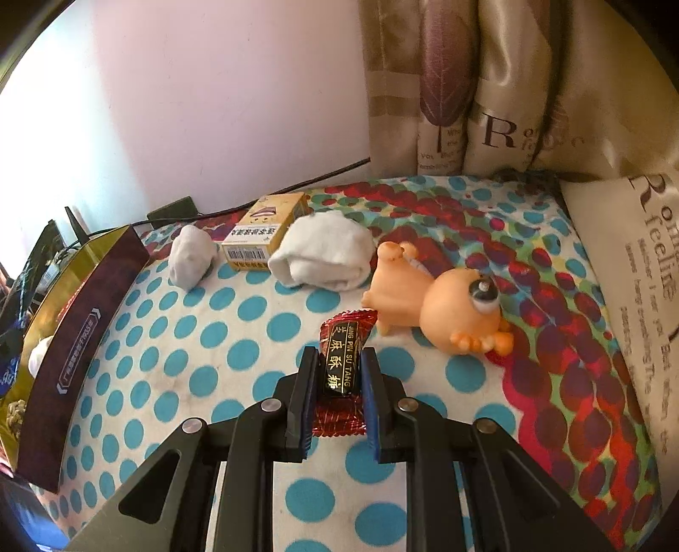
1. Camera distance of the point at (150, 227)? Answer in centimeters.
34.2cm.
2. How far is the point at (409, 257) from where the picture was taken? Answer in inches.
Estimated at 5.1in.
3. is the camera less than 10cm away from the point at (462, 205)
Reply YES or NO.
NO
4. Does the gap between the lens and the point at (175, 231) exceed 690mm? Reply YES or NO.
NO
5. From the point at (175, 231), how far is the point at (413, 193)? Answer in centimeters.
Just about 31.2cm.
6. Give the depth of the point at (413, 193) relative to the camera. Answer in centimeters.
Roughly 25.6cm.
